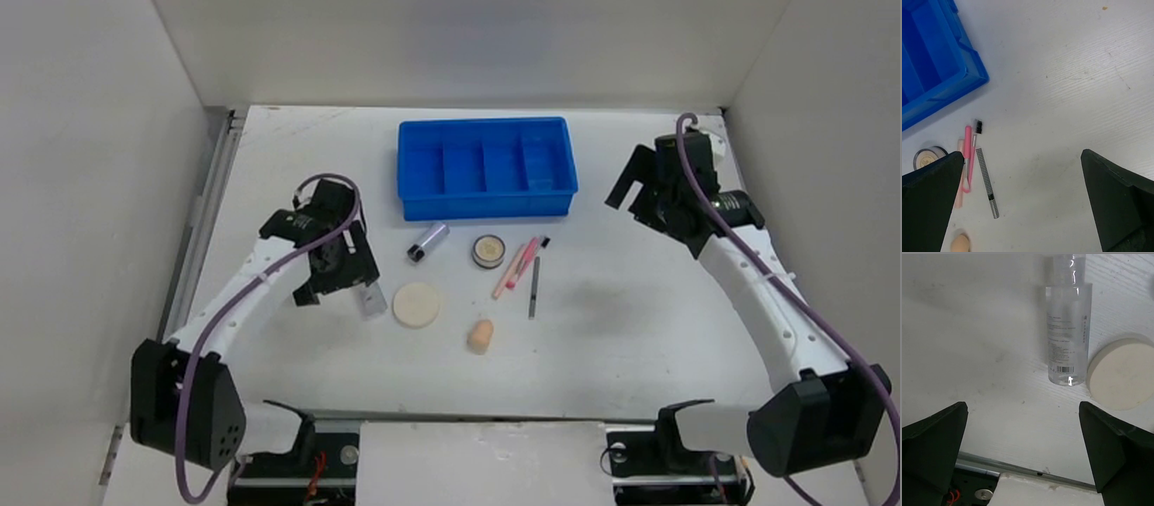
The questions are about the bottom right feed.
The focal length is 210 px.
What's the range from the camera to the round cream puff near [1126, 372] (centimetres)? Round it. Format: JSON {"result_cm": 24}
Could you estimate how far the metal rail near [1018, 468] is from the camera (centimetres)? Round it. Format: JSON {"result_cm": 32}
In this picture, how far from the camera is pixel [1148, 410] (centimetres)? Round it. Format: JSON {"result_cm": 27}
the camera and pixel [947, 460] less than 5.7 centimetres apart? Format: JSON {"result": false}
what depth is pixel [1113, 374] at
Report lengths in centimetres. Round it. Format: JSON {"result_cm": 24}
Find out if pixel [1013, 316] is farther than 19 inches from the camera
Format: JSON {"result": false}
